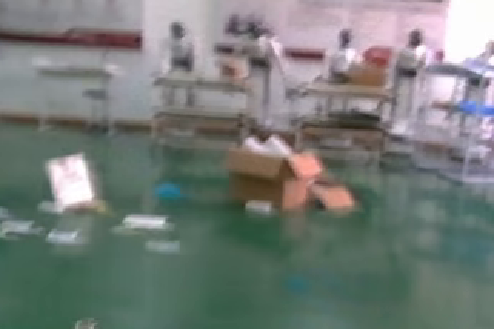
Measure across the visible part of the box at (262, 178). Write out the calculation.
Physical size ~ 58.3 cm
Edge pixels: (231, 176), (309, 183)
Size in pixels = sqrt((309 - 231)**2 + (183 - 176)**2) = 78 px
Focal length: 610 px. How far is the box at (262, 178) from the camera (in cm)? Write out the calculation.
Depth = focal length * physical size / size in pixels = 610 * 58.3 / 78 = 455.9 cm
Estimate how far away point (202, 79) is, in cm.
616.9
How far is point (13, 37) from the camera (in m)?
6.145
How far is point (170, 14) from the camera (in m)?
6.058
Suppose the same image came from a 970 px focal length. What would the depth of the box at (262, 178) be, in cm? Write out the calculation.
Depth = focal length * physical size / size in pixels = 970 * 58.3 / 78 = 725.0 cm
